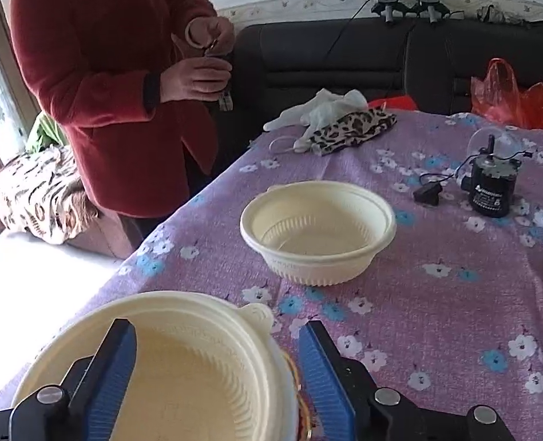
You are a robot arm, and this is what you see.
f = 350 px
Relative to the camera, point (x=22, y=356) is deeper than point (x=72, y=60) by 24.8 in.
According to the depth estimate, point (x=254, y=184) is 18.9 in from the camera.
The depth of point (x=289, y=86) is 58.7 in.
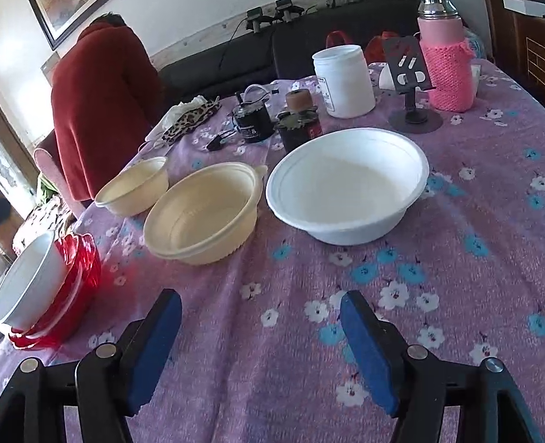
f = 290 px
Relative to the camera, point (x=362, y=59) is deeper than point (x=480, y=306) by 8.3 in.
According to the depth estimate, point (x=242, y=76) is 56.3 in from the camera.
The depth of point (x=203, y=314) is 10.0 in.
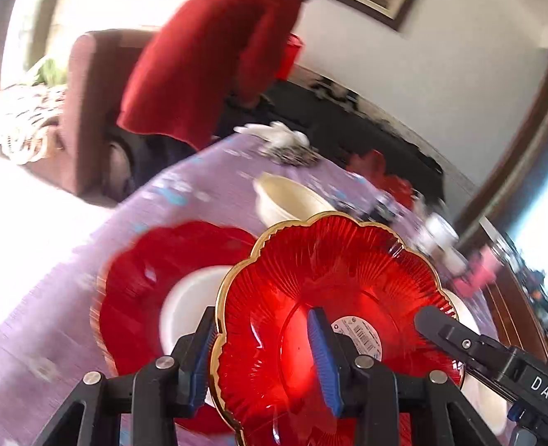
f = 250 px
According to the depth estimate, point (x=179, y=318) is 6.9 in from the camera.
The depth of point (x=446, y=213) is 48.1 in.
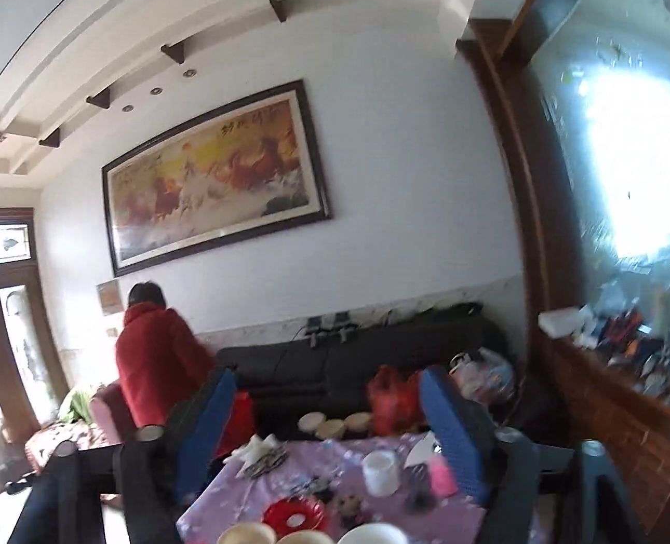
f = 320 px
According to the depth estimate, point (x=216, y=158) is 81.4 in from the camera.
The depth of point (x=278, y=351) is 78.0 in.
